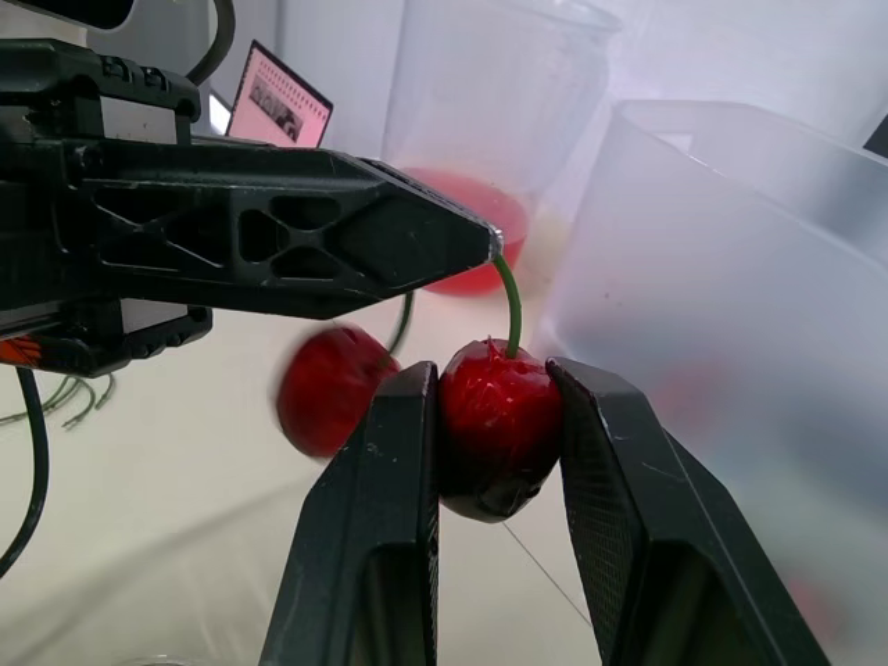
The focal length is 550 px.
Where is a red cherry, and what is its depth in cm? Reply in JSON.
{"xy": [497, 401], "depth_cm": 8.3}
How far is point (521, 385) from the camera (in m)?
0.085
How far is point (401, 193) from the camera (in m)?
0.082
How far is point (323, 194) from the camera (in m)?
0.080
